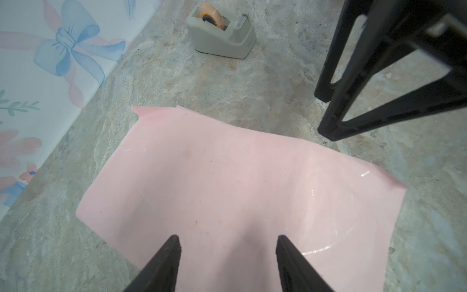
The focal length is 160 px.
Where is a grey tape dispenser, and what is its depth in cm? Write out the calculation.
Position in the image: (222, 32)
Opposite edges: (186, 22), (254, 42)
Apparent size = sqrt((254 - 186)**2 + (42 - 22)**2) = 71 px
True size ~ 12.3 cm
Depth = focal length * true size / apparent size = 160 * 12.3 / 71 = 27.7 cm
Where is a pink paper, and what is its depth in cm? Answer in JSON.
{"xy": [227, 182], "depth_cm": 16.1}
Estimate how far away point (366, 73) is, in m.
0.083
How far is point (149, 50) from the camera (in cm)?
37.4
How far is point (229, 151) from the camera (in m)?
0.170
